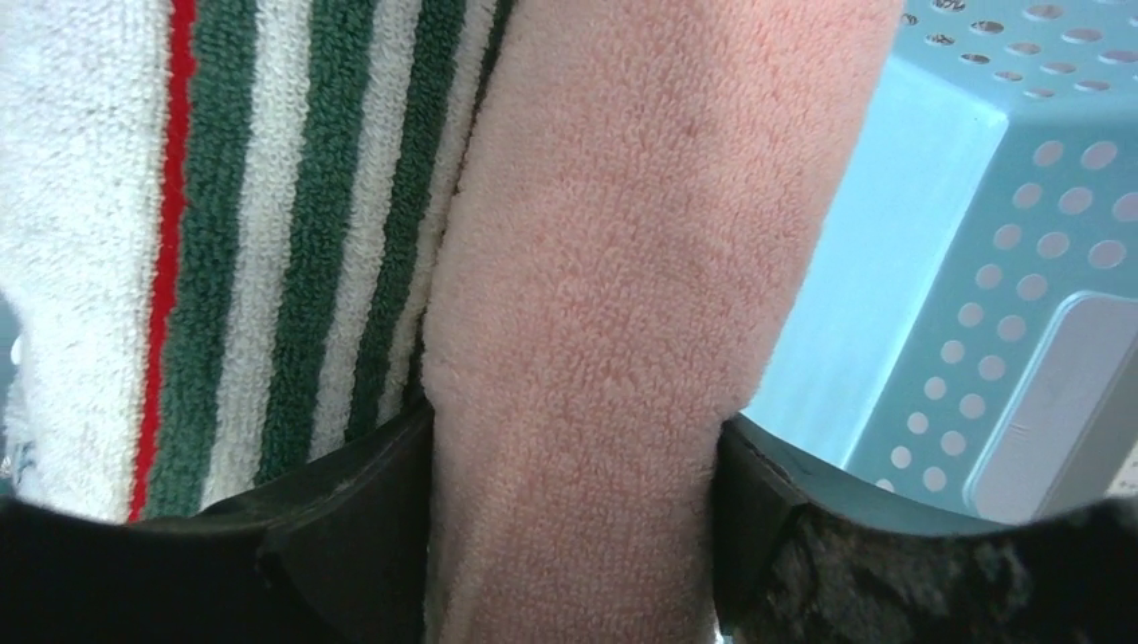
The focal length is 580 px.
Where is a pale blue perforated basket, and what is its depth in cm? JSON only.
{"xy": [938, 354], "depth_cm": 21.1}
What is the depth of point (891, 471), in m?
0.22
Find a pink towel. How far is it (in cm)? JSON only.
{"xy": [670, 121], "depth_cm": 10.0}
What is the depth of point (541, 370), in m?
0.11
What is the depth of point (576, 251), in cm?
10.4
